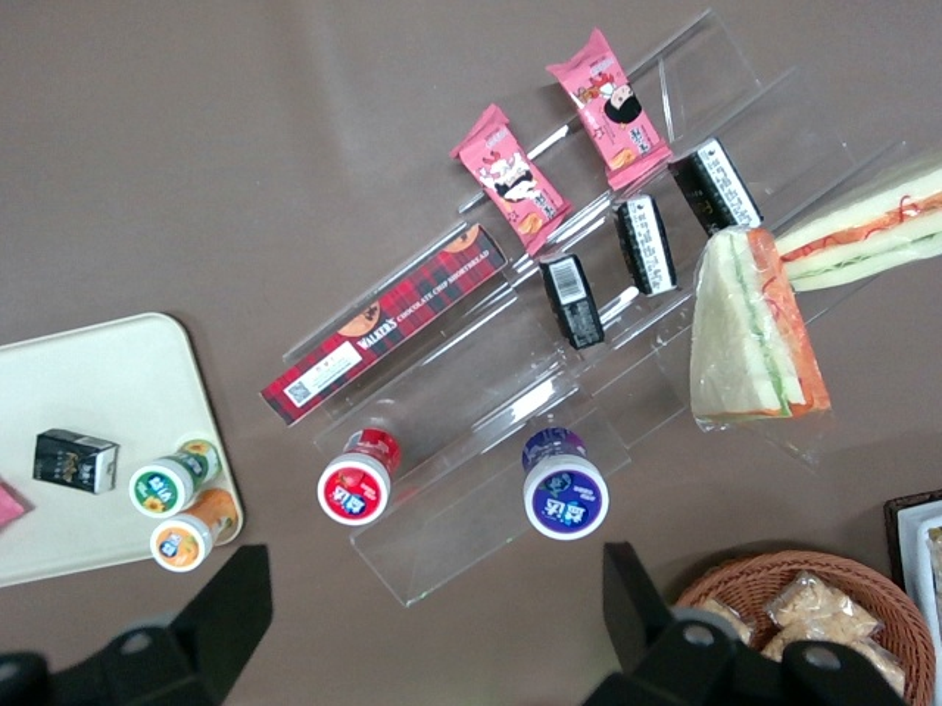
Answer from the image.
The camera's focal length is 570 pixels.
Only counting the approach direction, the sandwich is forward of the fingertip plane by 225mm.
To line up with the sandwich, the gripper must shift right.
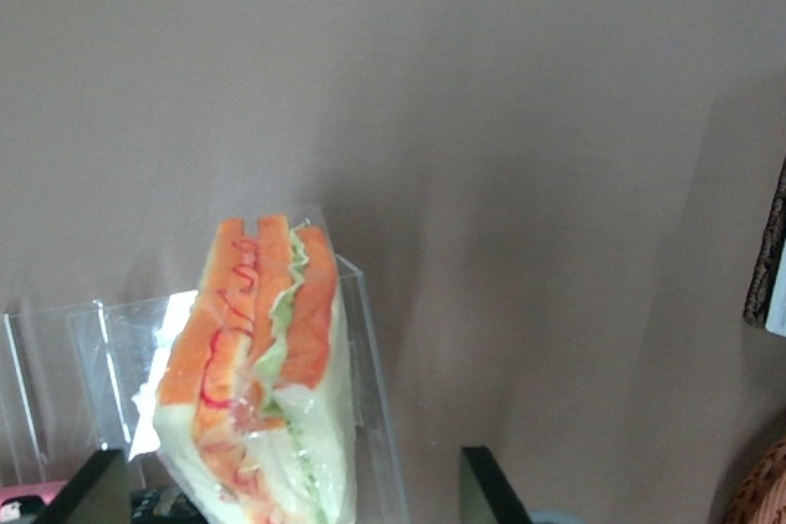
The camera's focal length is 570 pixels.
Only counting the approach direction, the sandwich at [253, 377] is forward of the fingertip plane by 9mm.
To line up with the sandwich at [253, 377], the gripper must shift left.
